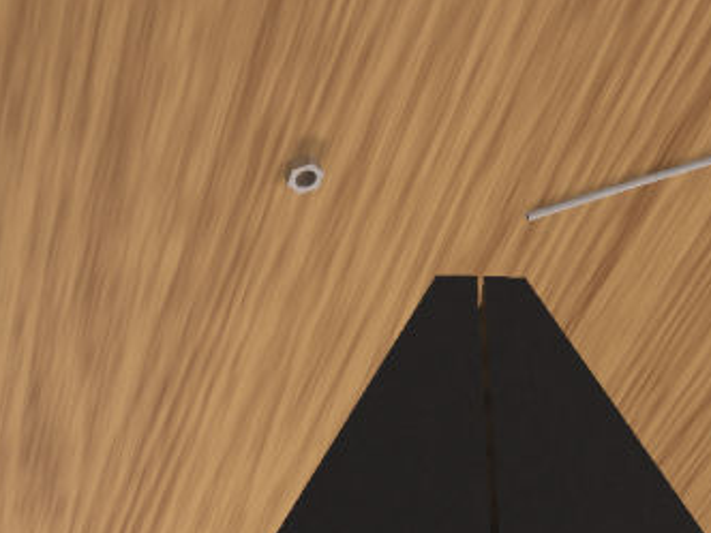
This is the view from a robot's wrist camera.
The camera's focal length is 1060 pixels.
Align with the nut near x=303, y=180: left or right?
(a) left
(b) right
a
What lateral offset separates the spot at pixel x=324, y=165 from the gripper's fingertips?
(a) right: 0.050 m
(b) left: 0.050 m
b
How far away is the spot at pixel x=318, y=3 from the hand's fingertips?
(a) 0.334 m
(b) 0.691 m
a
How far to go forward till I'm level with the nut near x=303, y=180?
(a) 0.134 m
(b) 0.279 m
b
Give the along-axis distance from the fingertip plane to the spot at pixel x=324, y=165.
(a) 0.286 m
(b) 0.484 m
a
